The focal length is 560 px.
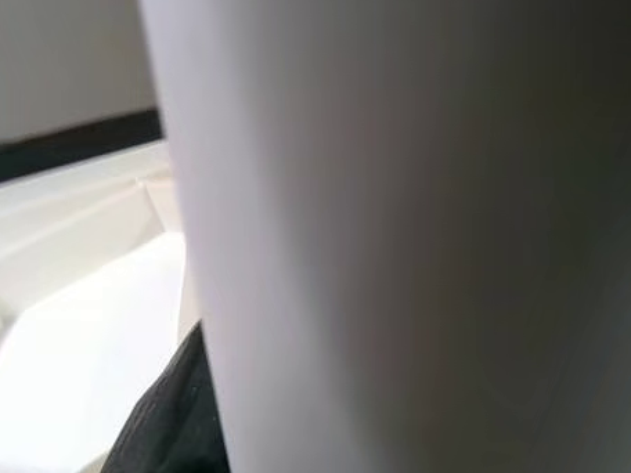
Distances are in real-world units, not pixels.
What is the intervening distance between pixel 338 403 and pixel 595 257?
2.8 cm

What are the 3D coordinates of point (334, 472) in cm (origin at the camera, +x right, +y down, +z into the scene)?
(0.2, 2.6, 6.0)

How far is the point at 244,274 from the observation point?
6.0 cm

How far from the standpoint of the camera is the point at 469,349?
0.050 m

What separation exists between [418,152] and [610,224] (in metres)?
0.018

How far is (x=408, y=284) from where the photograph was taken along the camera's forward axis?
4.9 centimetres

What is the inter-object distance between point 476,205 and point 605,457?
33mm

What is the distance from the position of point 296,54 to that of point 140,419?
0.048 m

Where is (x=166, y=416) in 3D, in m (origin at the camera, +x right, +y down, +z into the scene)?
(-0.017, 0.021, 0.066)

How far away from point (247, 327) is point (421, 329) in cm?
2.0

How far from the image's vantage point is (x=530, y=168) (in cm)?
4.4

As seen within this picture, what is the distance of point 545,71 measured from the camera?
4.1 cm

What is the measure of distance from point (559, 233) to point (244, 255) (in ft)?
0.103

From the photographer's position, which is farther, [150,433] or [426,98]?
[150,433]

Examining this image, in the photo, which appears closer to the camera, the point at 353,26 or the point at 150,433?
the point at 353,26

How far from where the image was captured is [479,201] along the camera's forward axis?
4.5 cm

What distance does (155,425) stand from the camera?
0.065 m

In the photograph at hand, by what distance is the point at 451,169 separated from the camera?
0.045m

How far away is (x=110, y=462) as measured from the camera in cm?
6.4

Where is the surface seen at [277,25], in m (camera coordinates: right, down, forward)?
(-0.003, -0.016, 0.042)
